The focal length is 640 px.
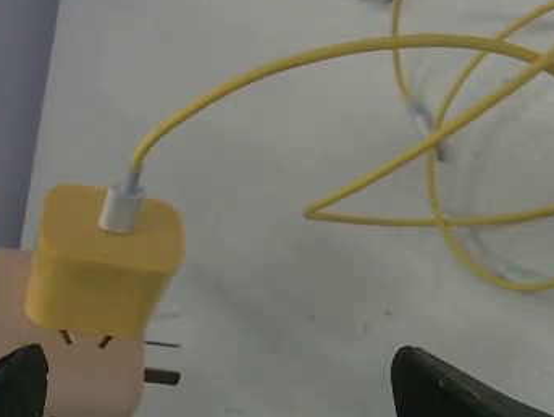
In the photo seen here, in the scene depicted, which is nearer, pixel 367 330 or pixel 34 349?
pixel 34 349

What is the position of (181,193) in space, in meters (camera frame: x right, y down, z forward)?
(-0.067, -0.010, 0.442)

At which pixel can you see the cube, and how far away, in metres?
(92, 377), 0.196 metres

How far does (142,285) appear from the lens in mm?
186

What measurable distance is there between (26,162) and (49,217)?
1.856 ft

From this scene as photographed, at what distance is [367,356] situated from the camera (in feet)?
1.007

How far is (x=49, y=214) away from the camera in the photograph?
0.178 m

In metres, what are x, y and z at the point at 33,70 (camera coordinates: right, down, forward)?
(-0.259, -0.146, 0.674)

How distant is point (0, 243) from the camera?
0.706m

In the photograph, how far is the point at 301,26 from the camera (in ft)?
1.195

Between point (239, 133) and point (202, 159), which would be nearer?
point (239, 133)

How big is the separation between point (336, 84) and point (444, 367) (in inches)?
9.21

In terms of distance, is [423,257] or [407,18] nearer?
[423,257]

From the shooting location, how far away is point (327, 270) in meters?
0.332

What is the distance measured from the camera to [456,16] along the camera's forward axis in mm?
290

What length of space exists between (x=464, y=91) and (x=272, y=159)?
0.406ft

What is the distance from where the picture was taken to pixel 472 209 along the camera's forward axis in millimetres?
274

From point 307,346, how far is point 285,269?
0.150ft

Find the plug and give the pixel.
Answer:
(107, 261)
